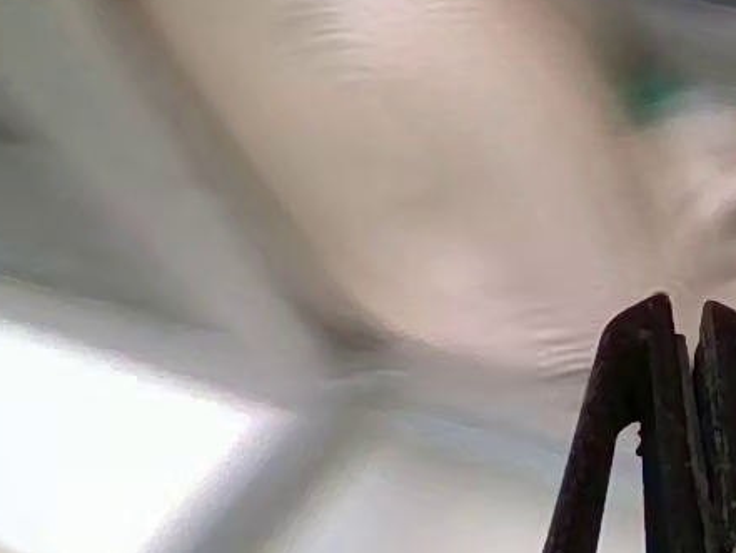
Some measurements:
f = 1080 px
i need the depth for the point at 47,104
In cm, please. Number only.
44.2

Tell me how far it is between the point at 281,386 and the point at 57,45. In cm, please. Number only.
24.5

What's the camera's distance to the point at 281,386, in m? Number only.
0.602

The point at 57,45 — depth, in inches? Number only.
16.1

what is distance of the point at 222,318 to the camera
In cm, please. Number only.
54.9

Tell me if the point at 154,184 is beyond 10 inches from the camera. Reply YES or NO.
YES

